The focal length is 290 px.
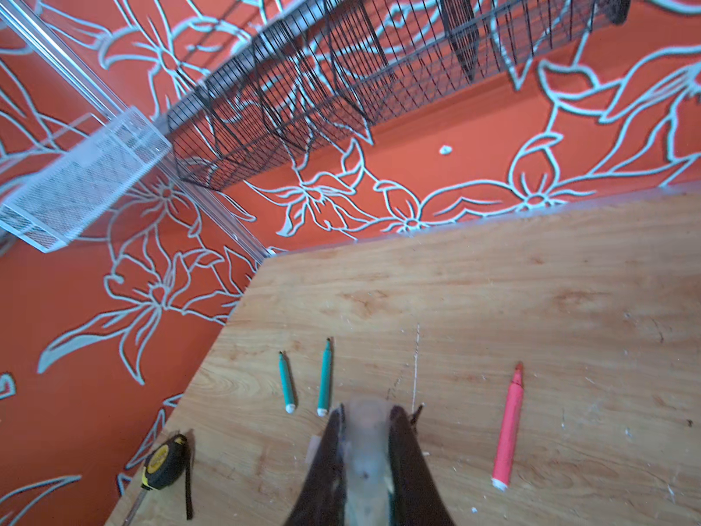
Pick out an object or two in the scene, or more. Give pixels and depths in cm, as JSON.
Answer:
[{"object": "worktop", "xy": [594, 296], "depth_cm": 34.6}]

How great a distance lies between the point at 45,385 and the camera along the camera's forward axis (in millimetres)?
566

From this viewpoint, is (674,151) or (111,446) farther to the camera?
(111,446)

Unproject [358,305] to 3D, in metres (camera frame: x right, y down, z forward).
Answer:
(0.017, 0.075, 0.563)

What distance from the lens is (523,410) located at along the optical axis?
1.049 ft

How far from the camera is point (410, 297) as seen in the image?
0.506 m

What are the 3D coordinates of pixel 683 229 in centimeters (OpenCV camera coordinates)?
(40.9, -3.8, 33.4)

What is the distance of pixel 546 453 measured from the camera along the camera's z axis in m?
0.288

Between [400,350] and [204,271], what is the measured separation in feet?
1.933

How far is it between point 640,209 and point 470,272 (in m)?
0.236

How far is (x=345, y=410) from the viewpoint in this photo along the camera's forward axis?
9.1 cm

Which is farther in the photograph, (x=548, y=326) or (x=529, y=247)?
(x=529, y=247)

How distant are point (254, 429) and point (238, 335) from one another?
0.815 ft

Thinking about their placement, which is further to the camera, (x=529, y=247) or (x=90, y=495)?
(x=90, y=495)

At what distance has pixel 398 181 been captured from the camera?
1.839ft

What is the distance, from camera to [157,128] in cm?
61.9

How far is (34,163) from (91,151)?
173 millimetres

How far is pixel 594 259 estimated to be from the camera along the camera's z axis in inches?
14.63
